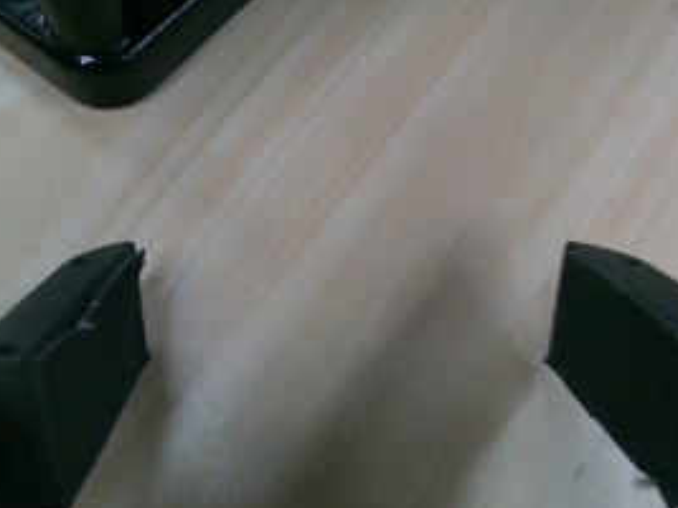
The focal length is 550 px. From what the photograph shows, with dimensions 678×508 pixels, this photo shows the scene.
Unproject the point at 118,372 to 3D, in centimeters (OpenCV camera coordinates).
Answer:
(-3.2, 1.7, 7.7)

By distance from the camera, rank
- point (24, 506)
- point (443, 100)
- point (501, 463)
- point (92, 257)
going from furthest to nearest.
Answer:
point (443, 100)
point (501, 463)
point (92, 257)
point (24, 506)

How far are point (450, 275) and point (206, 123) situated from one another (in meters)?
0.061

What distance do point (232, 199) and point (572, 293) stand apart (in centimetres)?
6.6

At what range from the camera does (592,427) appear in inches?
4.31

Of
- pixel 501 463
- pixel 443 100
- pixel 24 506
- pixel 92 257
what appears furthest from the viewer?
pixel 443 100

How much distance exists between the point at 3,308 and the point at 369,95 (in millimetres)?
88

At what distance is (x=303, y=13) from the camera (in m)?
0.131

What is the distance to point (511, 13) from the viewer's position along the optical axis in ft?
0.462

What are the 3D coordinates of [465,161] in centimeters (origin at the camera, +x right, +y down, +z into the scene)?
(2.8, -2.1, 12.5)

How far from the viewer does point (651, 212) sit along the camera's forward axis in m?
0.128

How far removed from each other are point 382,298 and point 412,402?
2.1 cm

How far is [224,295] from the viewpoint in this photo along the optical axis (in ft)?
0.349

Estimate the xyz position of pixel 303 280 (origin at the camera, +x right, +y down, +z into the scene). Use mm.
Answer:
(-7, 5, 110)

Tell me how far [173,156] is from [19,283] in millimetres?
39

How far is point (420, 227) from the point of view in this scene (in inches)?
4.64

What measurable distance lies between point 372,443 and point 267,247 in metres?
0.042

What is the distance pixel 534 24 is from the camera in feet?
0.461

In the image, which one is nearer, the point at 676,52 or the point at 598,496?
the point at 598,496

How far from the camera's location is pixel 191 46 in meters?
0.121

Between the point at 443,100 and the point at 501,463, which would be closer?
the point at 501,463

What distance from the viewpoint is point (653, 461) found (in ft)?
0.244

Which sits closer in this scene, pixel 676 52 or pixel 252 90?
pixel 252 90
